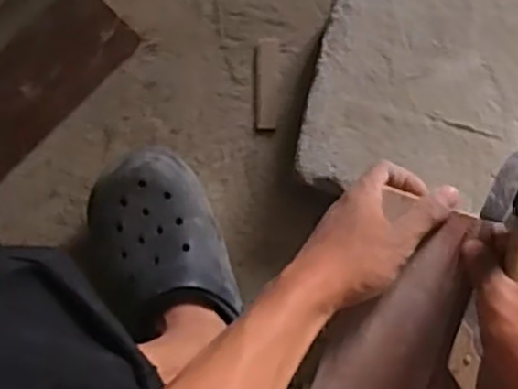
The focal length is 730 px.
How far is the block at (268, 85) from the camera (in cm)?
72.7
